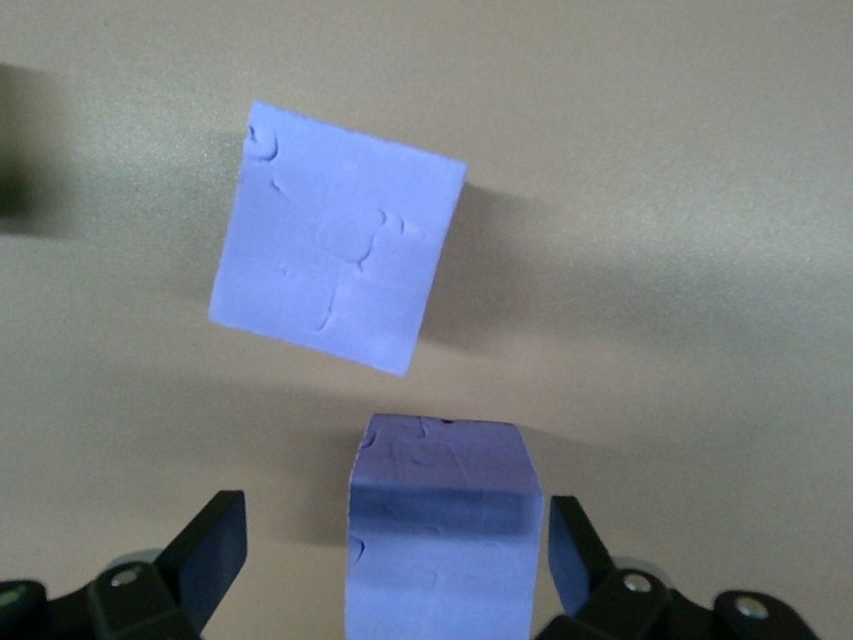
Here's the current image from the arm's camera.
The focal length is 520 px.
Input: Check the distance from my fingertips to the purple block at [448, 534]. Measure in cm.
Output: approximately 1.7 cm
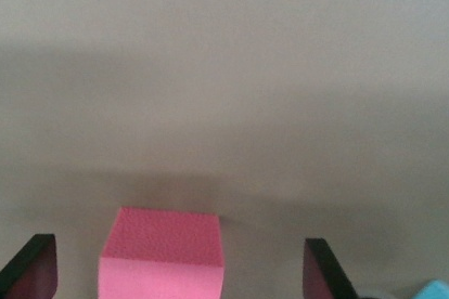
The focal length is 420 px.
Input: Check the distance from my fingertips to the red block. Measure in cm.
Output: approximately 1.4 cm
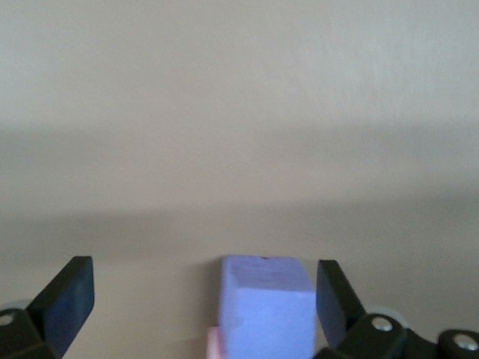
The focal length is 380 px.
Input: Check the distance from my fingertips to the purple cube at [266, 312]. Measure in cm.
Output: approximately 10.7 cm
